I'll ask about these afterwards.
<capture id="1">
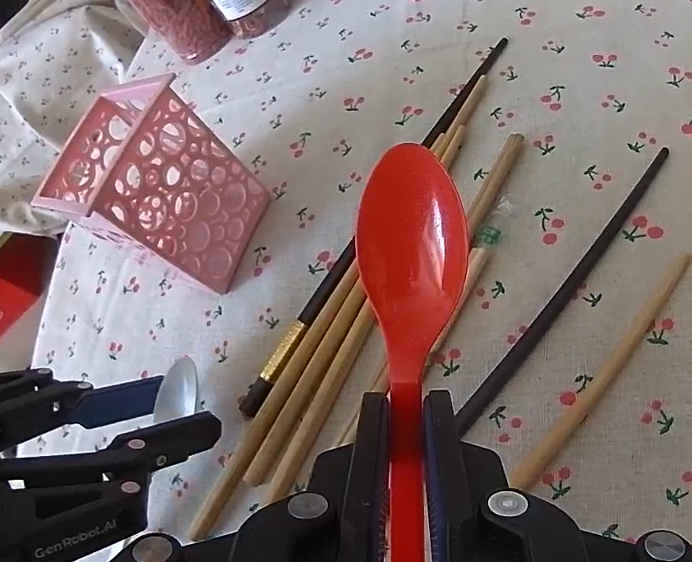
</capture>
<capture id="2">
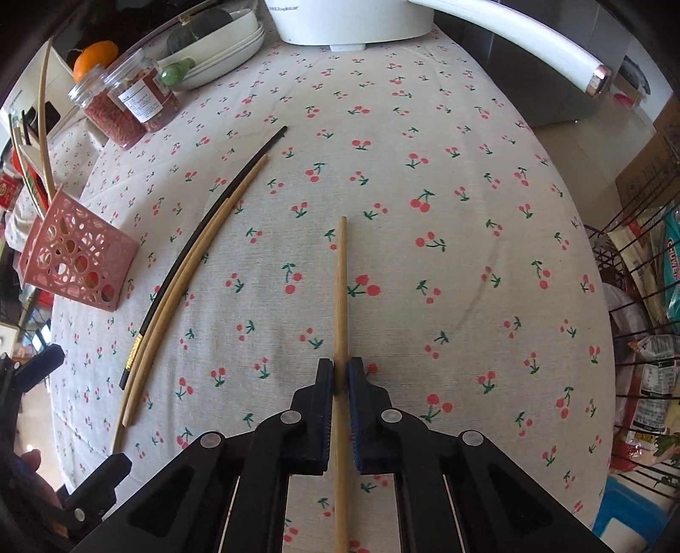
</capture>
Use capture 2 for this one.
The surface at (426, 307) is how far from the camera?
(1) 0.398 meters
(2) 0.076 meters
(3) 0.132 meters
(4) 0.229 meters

(3) 0.132 meters

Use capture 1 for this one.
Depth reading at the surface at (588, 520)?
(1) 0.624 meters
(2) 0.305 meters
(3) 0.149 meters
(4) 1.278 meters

(3) 0.149 meters

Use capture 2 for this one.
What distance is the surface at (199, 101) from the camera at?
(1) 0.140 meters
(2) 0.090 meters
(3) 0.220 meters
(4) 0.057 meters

(3) 0.220 meters

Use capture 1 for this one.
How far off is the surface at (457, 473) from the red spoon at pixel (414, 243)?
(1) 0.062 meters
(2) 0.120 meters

(1) 0.062 meters

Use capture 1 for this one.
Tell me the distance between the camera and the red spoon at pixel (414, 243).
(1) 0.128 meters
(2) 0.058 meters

(1) 0.128 meters

